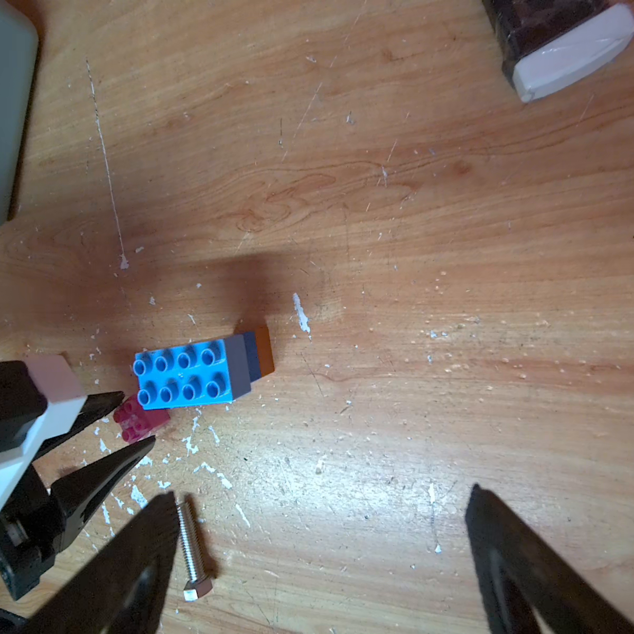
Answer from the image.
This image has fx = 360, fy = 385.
<question>What's the horizontal offset of the wide blue lego brick at (x=194, y=375) from the tool tip in this view?</question>
<answer>72 millimetres to the left</answer>
<question>How far forward, along the gripper's axis, is the wide blue lego brick at (x=194, y=375) from the tips of the jaws?</question>
<answer>96 millimetres</answer>
